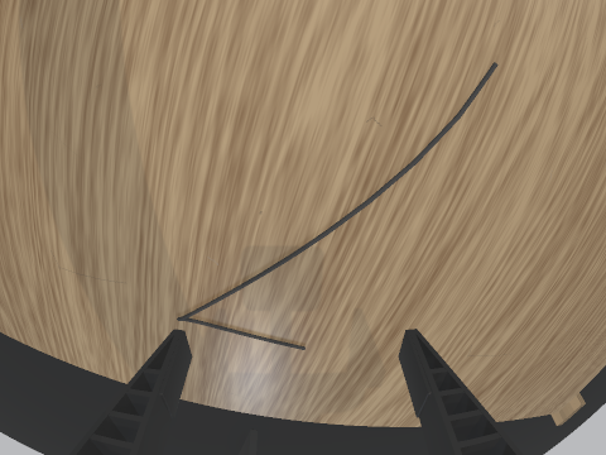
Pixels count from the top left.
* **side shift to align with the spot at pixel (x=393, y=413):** right: 116 mm
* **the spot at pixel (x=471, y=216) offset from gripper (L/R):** right: 127 mm
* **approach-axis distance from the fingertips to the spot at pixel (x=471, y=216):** 99 mm
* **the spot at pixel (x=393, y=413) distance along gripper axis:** 111 mm
